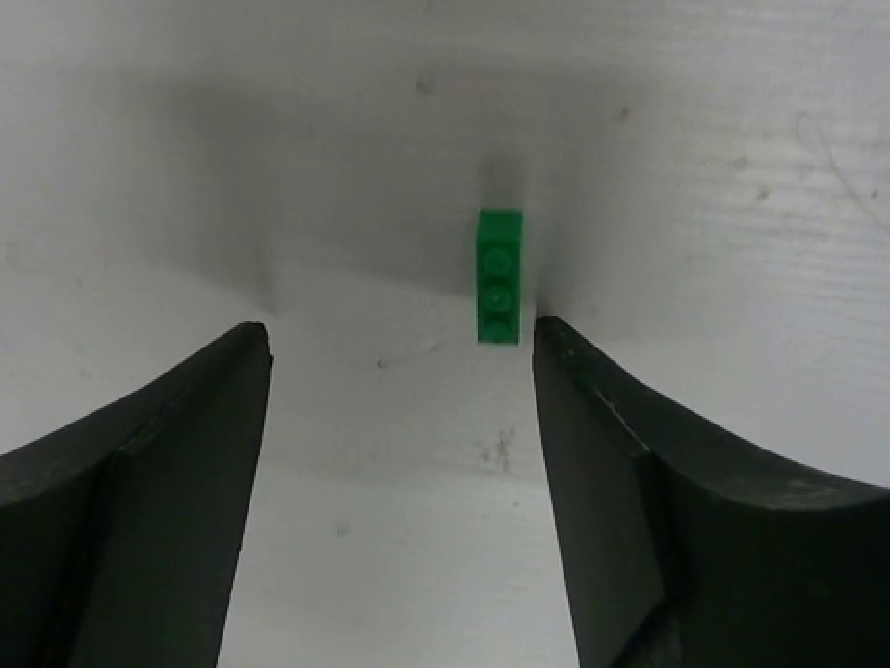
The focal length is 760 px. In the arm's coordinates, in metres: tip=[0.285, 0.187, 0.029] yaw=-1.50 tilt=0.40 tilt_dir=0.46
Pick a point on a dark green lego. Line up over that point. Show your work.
Dark green lego: at (497, 239)
Where the gripper would land: (407, 314)
Gap right in the picture ≈ 0.019 m
Gap up in the picture ≈ 0.022 m
Picture right, in the arm's axes = (cos(yaw), sin(yaw)) = (cos(-1.50), sin(-1.50)) = (0.071, -0.997)
Picture up, in the arm's axes = (-sin(yaw), cos(yaw)) = (0.997, 0.071)
Move = gap right × picture right + gap up × picture up = 0.019 × (0.071, -0.997) + 0.022 × (0.997, 0.071) = (0.023, -0.017) m
New position = tip + move = (0.285, 0.187) + (0.023, -0.017) = (0.308, 0.170) m
Distance to move = √(0.023² + (-0.017)²) = 0.029 m
Lined up to begin with (within 0.02 m)? 0.029 ≥ 0.02, so no
